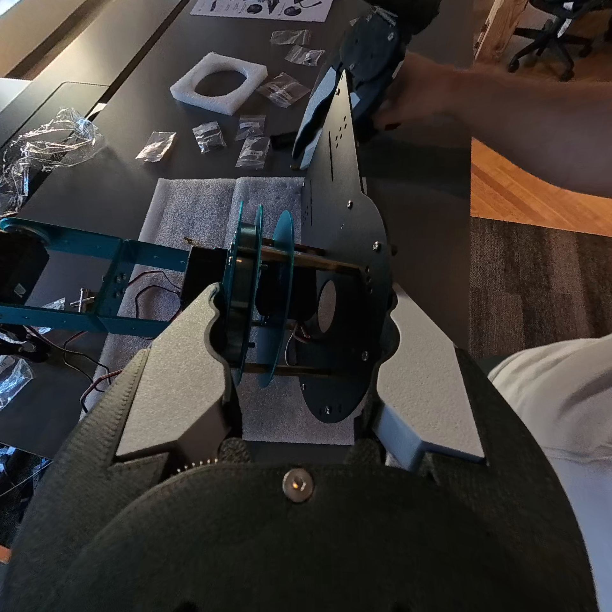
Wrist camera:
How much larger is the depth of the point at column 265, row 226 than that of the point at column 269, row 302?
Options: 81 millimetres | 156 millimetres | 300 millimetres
156 millimetres
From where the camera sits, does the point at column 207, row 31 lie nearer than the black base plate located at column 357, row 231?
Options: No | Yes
No
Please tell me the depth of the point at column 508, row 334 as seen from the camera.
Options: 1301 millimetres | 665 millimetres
1301 millimetres
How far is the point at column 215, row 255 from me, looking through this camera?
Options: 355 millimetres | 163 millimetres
163 millimetres
